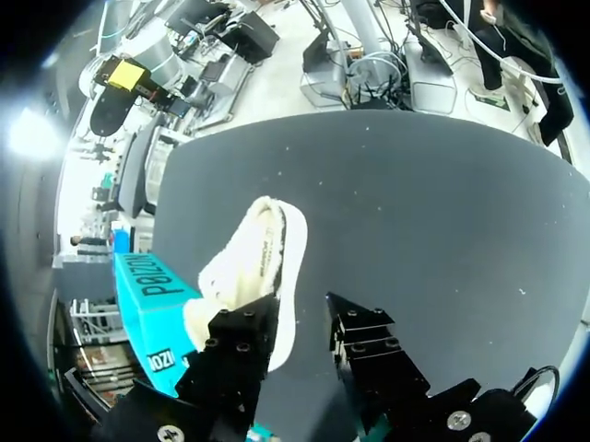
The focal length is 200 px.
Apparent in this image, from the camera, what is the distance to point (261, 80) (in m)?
1.430

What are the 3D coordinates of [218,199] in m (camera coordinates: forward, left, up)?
(0.361, 0.163, 0.054)

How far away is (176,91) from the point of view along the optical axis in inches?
82.90

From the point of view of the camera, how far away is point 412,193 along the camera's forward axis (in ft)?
0.642

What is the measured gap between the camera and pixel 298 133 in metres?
0.279

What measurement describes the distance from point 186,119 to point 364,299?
2.901 metres

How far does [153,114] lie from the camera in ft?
8.854

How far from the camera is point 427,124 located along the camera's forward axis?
7.30 inches

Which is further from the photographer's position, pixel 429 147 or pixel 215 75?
pixel 215 75

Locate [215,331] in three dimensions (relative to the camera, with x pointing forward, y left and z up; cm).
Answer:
(7.0, 3.7, -4.5)

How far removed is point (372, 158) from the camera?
0.221 m

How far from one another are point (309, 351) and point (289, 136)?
32.8 centimetres

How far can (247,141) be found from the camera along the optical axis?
335 mm

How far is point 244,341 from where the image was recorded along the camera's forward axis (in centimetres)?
6.9

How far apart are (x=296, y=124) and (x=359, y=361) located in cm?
31.1

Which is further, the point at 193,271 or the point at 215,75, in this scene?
the point at 215,75

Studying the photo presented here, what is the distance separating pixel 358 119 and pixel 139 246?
143.4 centimetres

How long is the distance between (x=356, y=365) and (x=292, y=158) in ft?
0.889

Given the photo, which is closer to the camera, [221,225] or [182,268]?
[221,225]

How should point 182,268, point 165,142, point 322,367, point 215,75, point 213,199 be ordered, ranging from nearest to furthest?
point 322,367, point 213,199, point 182,268, point 165,142, point 215,75

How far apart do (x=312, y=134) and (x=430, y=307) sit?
280mm

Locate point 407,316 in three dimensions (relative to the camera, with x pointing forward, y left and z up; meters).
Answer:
(0.185, -0.124, -0.104)

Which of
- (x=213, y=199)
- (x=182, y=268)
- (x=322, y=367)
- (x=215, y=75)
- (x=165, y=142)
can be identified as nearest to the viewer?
(x=322, y=367)
